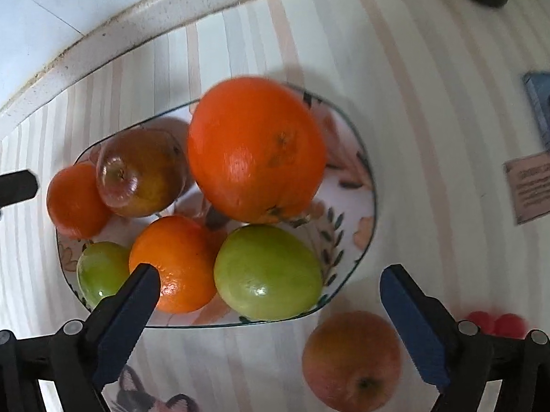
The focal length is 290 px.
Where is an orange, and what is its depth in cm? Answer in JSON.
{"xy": [256, 148], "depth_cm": 12.9}
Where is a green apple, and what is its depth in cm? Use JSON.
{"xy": [267, 275], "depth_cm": 14.1}
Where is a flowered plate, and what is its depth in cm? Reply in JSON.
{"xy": [337, 227], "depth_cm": 17.9}
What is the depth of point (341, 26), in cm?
21.1
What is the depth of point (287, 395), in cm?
18.1
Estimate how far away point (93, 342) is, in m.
0.06
